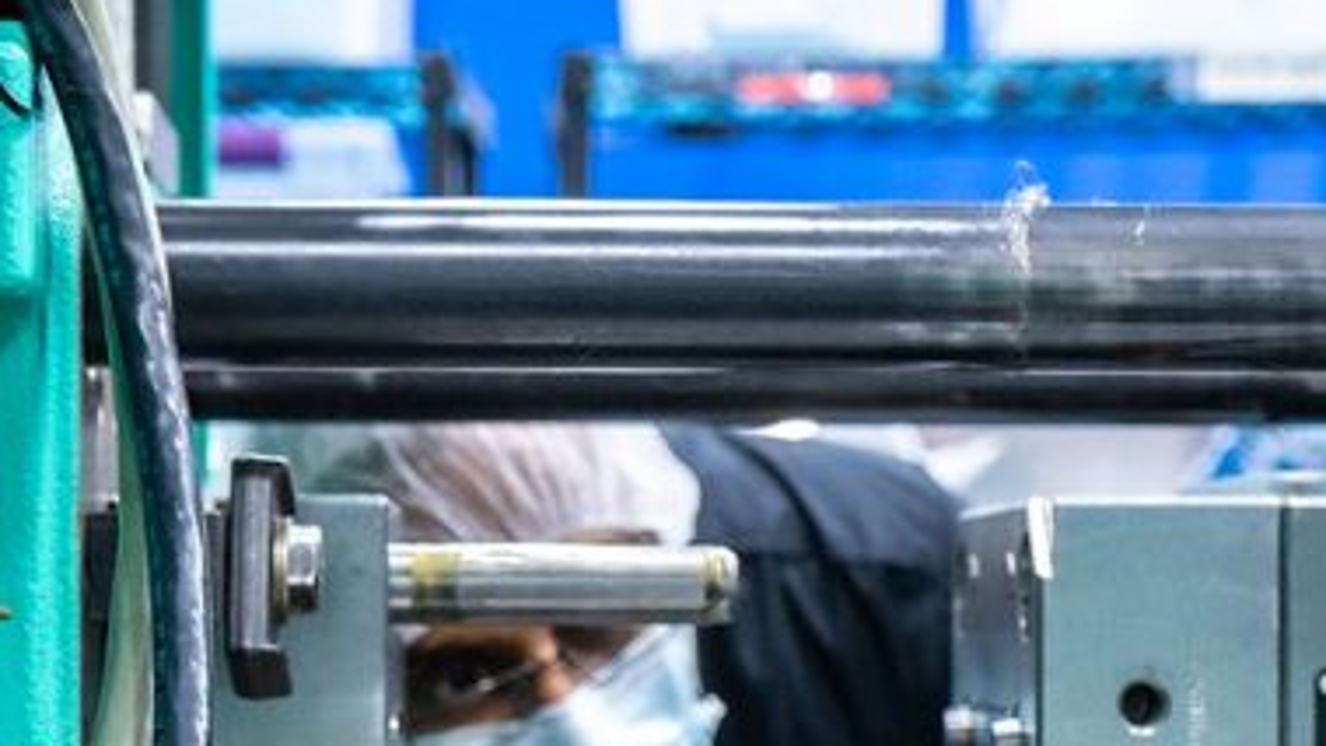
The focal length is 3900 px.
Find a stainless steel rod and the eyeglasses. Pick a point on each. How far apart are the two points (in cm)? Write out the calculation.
Stainless steel rod: pixel (561, 583), depth ≈ 127.9 cm
Eyeglasses: pixel (502, 677), depth ≈ 198.1 cm
Offset across the image ≈ 7.3 cm
Depth offset = 198.1 − 127.9 = 70.2 cm
Straight-line distance = √(offset across the image² + depth offset²) = √(7.3² + 70.2²) = 70.6 cm
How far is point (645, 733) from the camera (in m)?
2.072
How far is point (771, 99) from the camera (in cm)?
292.6
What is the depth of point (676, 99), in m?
2.926
